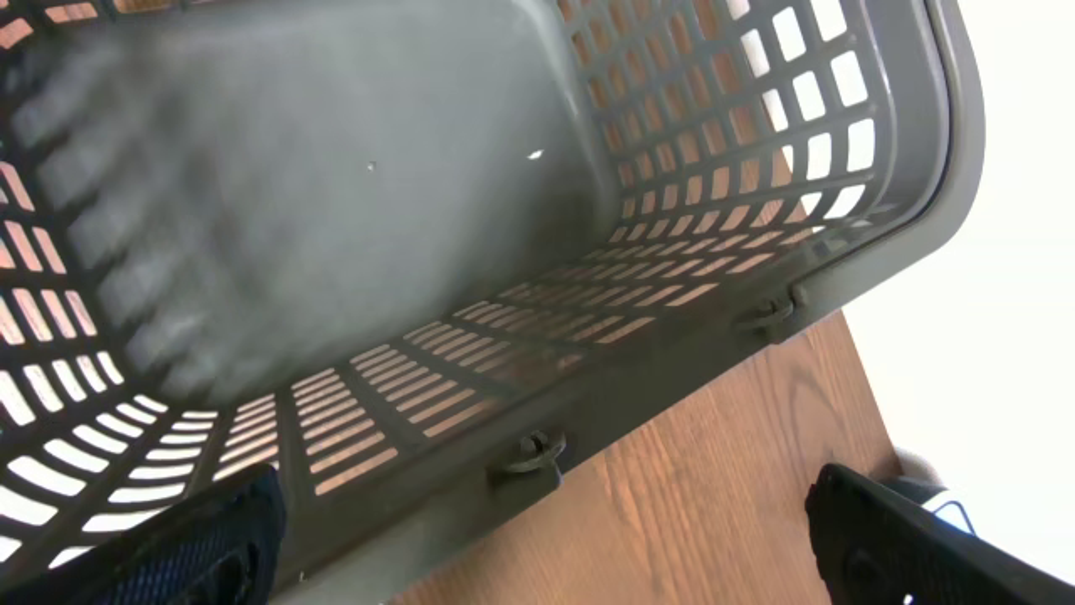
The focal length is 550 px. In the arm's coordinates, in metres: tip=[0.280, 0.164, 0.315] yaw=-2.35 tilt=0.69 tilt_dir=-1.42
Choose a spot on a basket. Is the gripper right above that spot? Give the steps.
Basket: at (409, 229)
Going straight down, the gripper lands at: (430, 436)
Error right in the picture ≈ 0.047 m (as if seen from straight overhead; perspective puts the point's pixel left of the landing spot)
Error up in the picture ≈ 0.112 m
Picture right, in the arm's axes = (cos(yaw), sin(yaw)) = (cos(-2.35), sin(-2.35)) = (-0.703, -0.711)
Picture up, in the arm's axes = (-sin(yaw), cos(yaw)) = (0.711, -0.703)
Move = error right × picture right + error up × picture up = 0.047 × (-0.703, -0.711) + 0.112 × (0.711, -0.703) = (0.047, -0.112) m
New position = tip + move = (0.280, 0.164) + (0.047, -0.112) = (0.327, 0.052) m
Length of the move = √(0.047² + (-0.112)²) = 0.121 m
Lined up (within 0.02 m)? 0.121 ≥ 0.02, so no
